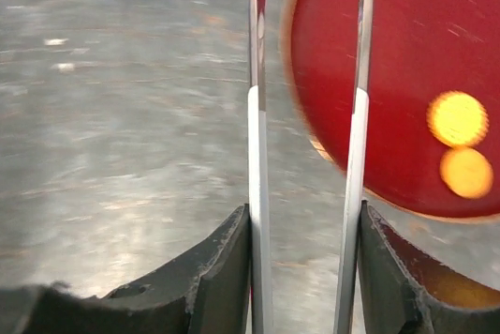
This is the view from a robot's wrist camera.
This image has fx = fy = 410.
- To be placed on the yellow biscuit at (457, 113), does the red tray at (490, 28) have to go down or up in the frame?
(A) up (B) down
- (B)
- Does the yellow biscuit measure under 3 inches across?
(A) No (B) Yes
- (B)
- Holding the camera still, in which sideways direction must the yellow biscuit be moved to be centred in the image?
(A) right (B) left
- (B)
